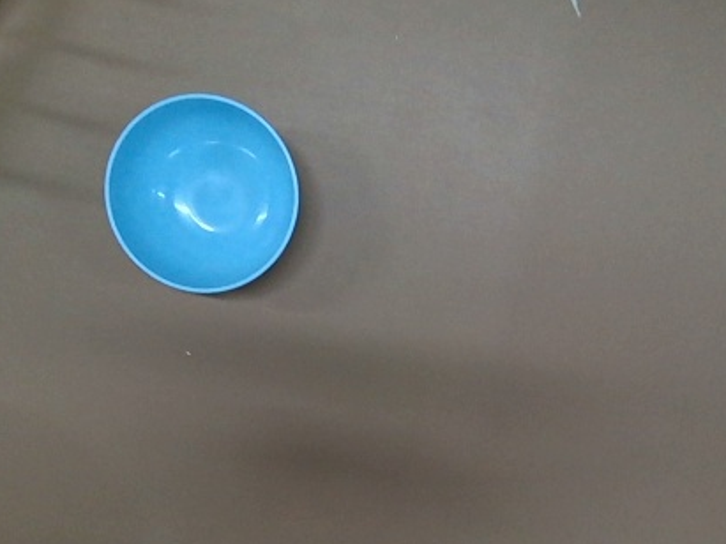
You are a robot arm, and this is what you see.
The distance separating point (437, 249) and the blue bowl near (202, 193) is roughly 18.0 cm.
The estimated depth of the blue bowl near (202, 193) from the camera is 51.9 cm.
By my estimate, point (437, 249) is 52.2 cm from the camera.
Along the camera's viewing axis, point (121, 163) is 48.7 cm out.
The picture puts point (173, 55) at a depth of 52.3 cm.
